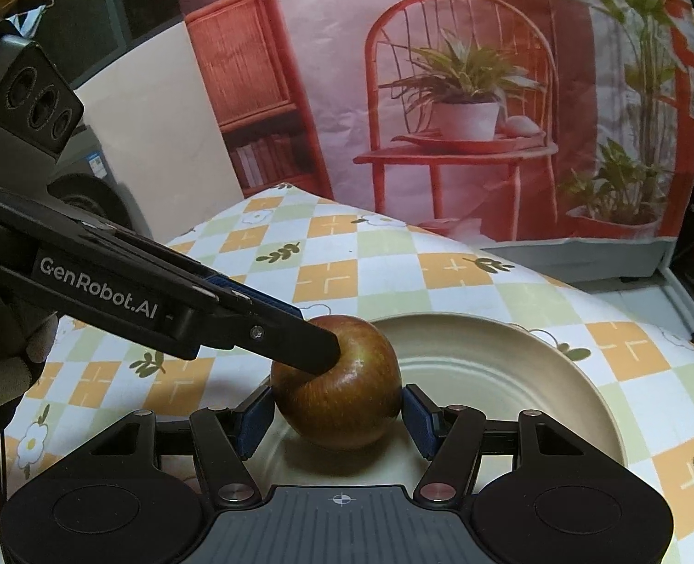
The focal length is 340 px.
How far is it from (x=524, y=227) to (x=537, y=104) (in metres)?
0.304

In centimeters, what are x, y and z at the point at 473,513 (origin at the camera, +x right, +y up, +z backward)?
(2.2, -3.8, -4.5)

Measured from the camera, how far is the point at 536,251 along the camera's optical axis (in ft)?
2.601

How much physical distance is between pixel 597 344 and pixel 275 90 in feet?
2.263

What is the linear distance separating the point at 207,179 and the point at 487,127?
87.4 centimetres

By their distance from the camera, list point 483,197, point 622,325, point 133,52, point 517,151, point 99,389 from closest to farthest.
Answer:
1. point 622,325
2. point 99,389
3. point 517,151
4. point 483,197
5. point 133,52

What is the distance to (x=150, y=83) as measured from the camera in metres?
0.855

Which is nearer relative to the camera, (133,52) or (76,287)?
(76,287)

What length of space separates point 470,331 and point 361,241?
0.589ft

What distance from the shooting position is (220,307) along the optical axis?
0.322 feet

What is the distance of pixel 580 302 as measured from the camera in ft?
0.726

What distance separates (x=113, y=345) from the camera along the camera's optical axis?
28.6 centimetres

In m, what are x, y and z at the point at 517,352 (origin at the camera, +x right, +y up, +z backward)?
(0.095, -0.037, -0.170)

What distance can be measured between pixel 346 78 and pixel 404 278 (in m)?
0.516

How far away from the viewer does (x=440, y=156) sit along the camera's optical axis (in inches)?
26.88

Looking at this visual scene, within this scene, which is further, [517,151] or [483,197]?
[483,197]

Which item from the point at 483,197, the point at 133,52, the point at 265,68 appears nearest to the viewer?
the point at 265,68

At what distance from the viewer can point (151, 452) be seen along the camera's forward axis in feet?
0.199

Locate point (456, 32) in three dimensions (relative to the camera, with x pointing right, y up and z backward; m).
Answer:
(0.213, 0.492, -0.514)

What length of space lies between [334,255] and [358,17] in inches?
20.61

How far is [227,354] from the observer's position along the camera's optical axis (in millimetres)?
246

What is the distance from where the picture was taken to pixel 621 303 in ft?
2.598

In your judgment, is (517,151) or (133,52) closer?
(517,151)
